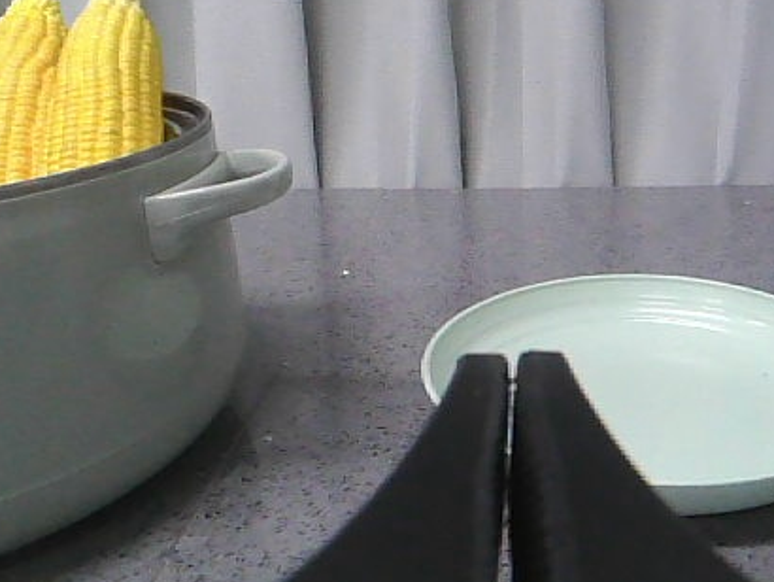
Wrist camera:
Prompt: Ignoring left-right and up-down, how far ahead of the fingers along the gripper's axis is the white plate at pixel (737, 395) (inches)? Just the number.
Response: 10.1

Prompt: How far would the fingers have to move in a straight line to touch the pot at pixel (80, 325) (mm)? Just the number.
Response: 241

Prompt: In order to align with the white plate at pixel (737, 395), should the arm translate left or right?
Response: right

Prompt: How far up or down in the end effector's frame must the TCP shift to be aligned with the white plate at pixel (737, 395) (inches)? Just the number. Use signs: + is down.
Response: 6.6

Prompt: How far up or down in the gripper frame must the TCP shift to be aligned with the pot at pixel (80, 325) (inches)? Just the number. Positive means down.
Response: 3.3

